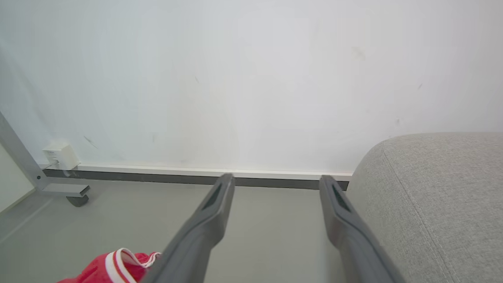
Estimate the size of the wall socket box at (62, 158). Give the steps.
Actual size ≈ 11.1 cm
Opposite edges: (53, 143), (69, 170)
Size in pixels = √((69 - 53)² + (170 - 143)²) = 31 px
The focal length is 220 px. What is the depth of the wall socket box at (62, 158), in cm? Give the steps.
Distance = focal length · actual size / size in pixels = 220 · 11.1 / 31 = 78.8 cm
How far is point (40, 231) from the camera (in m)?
0.657
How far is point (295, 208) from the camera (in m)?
0.702
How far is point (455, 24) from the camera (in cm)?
45.6
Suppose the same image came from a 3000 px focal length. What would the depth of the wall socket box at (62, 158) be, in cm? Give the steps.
Distance = focal length · actual size / size in pixels = 3000 · 11.1 / 31 = 1074.2 cm
